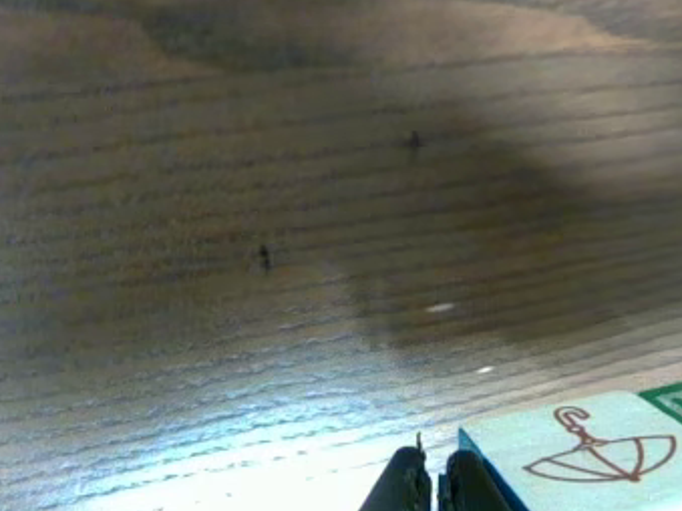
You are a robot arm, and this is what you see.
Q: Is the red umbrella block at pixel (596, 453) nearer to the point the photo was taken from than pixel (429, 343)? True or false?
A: True.
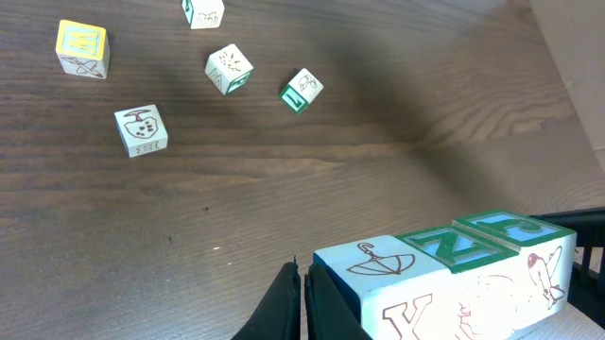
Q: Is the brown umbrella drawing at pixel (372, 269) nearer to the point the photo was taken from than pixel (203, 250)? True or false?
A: True.
